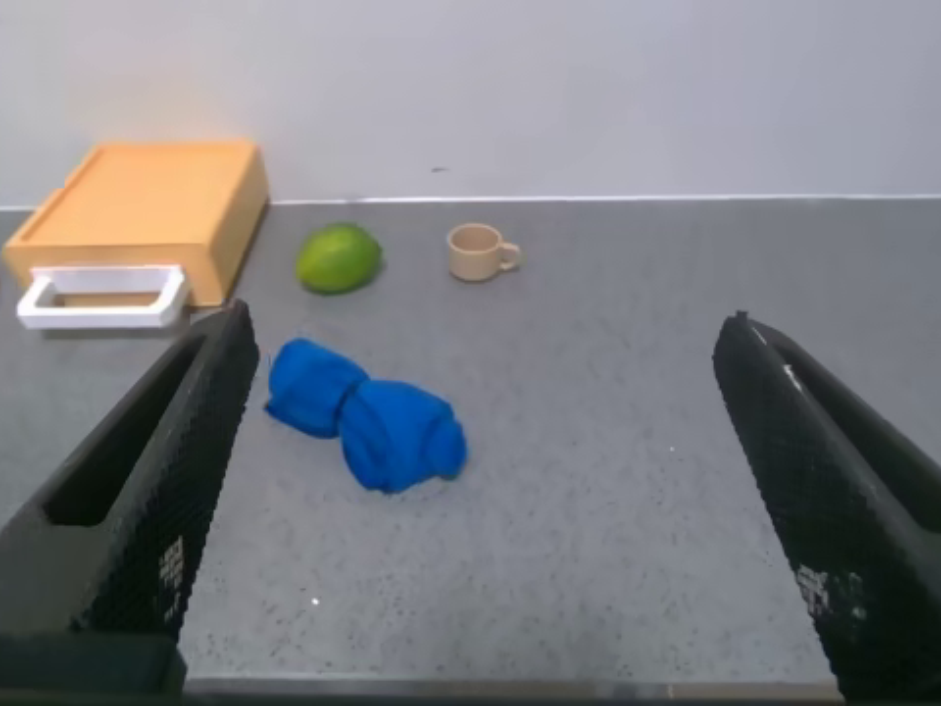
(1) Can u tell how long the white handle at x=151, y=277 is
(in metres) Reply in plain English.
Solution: The longest measurement of the white handle at x=151, y=277 is around 0.154 m.
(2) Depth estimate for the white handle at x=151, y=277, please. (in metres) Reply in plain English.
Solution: Measured from the camera, the white handle at x=151, y=277 is 0.605 m away.
